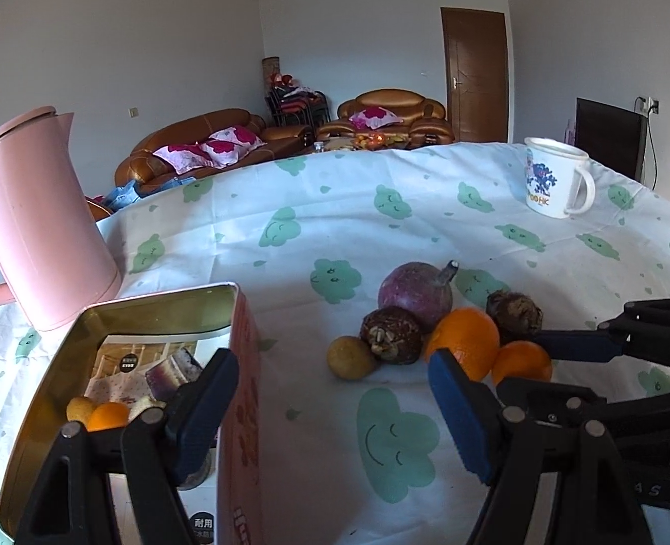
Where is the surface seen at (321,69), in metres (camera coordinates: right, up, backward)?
(-0.186, 2.868, -3.680)

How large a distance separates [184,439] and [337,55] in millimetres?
4606

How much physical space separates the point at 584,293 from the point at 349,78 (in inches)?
172.81

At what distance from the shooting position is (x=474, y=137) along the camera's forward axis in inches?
144.71

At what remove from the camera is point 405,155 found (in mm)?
424

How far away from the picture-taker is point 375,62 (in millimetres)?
3459

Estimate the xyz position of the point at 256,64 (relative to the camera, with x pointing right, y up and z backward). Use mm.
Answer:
(-1122, 2978, -3597)

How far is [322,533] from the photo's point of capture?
0.344 ft

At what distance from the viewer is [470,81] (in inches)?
128.67

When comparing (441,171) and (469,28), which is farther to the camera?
(469,28)

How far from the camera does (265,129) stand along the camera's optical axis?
10.804 feet

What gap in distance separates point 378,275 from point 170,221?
273 millimetres

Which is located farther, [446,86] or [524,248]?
[446,86]

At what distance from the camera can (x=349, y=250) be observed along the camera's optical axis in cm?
31.0

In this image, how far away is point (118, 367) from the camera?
0.193m

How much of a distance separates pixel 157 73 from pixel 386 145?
234.9 centimetres

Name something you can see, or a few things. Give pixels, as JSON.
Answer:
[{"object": "pink kettle", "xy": [28, 223]}, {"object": "open pink tin", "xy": [239, 380]}]

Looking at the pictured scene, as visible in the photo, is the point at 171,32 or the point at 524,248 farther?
the point at 171,32
